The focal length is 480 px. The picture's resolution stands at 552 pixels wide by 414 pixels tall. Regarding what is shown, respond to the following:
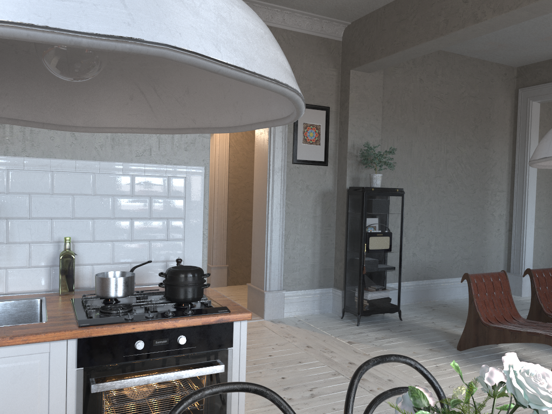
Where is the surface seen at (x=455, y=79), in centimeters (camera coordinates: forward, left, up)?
(639, -213, 171)

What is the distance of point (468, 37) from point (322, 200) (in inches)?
89.3

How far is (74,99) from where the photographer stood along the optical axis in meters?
0.54

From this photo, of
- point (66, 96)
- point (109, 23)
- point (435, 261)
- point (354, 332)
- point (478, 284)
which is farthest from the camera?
point (435, 261)

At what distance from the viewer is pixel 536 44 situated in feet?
19.3

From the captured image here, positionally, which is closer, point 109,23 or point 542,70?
point 109,23

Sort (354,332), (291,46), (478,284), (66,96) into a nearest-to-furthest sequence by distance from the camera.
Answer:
(66,96)
(478,284)
(354,332)
(291,46)

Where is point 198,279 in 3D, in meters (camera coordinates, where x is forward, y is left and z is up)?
(2.10, 0.43, -0.32)

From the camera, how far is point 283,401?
3.91ft

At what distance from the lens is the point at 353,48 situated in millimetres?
5297

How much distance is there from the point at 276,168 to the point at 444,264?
2815mm

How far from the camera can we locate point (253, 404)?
3.11 metres

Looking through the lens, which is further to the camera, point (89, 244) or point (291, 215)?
point (291, 215)

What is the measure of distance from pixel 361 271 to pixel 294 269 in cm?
79

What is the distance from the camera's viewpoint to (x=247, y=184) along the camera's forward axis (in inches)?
274

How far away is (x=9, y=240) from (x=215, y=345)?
114cm

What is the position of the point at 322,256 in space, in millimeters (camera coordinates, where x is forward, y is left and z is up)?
(5505, -300, -575)

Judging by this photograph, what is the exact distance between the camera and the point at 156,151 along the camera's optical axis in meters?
2.64

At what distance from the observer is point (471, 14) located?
385 cm

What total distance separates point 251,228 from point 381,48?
328cm

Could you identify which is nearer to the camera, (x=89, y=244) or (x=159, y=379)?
(x=159, y=379)

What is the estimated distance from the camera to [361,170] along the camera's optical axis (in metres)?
5.48

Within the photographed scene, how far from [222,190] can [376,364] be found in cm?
559
